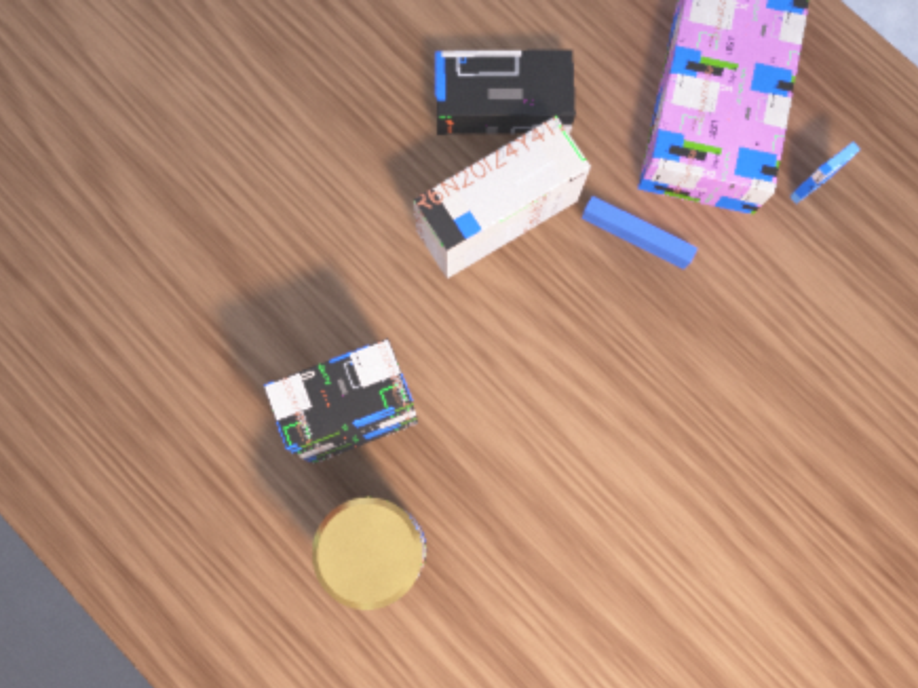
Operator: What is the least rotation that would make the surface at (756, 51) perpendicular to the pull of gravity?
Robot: 0°
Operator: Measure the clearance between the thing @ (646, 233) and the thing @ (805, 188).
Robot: 9.3 cm
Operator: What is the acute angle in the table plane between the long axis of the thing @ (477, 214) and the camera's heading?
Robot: 54°
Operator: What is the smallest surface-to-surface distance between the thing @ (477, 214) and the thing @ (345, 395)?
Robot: 8.2 cm
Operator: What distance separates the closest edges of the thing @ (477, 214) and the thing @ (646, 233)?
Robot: 0.9 cm
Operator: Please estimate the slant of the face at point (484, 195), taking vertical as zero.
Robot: 90°
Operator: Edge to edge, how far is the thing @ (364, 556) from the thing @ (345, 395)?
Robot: 4.5 cm
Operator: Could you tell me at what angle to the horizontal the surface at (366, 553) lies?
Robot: 0°
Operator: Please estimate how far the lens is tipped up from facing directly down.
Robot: 13°
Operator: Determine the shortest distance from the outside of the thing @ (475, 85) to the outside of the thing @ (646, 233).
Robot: 6.2 cm
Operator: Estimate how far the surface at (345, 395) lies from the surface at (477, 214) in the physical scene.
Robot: 16.8 cm
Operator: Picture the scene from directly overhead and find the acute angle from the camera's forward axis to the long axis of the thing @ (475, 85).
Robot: 85°
